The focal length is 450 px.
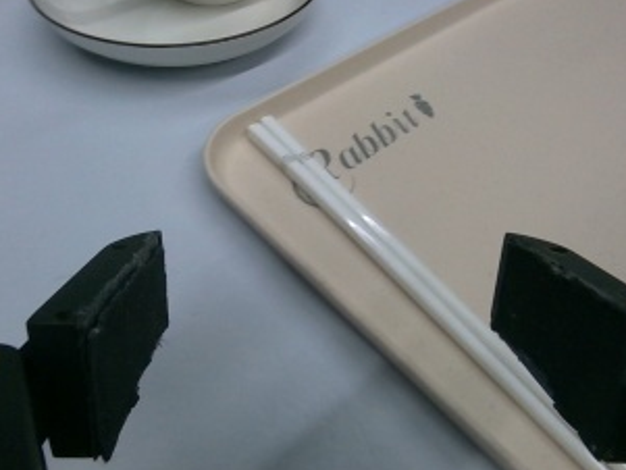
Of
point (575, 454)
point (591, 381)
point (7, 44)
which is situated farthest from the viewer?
point (7, 44)

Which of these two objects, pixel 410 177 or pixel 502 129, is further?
pixel 502 129

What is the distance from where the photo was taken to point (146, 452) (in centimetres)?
14.2

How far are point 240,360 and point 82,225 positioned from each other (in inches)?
3.76

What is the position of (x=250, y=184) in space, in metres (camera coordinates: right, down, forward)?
(-0.030, -0.024, 0.211)

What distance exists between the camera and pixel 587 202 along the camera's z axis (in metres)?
0.217

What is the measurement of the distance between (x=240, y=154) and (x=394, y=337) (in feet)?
0.376

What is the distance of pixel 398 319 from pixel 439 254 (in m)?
0.037

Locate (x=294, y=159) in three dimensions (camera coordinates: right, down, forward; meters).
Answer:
(-0.010, -0.038, 0.223)

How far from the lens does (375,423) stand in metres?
0.153

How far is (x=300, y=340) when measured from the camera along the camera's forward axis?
0.168 metres

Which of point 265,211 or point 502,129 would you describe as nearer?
point 265,211

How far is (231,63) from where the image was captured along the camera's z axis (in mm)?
272

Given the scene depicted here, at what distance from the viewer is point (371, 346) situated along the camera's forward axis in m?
0.168

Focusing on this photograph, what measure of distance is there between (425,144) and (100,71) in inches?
7.53

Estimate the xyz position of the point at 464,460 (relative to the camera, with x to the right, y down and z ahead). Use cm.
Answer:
(4.9, 7.3, 14.8)

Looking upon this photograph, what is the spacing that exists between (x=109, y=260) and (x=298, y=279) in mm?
108

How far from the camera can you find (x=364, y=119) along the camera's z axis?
9.61 inches

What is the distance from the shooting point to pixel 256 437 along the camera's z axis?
0.148 m

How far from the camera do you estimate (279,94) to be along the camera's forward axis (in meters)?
0.237

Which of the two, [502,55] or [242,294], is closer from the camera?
[242,294]

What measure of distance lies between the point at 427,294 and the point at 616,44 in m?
0.249

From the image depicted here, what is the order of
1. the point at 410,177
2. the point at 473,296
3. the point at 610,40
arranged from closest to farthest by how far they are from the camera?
the point at 473,296
the point at 410,177
the point at 610,40
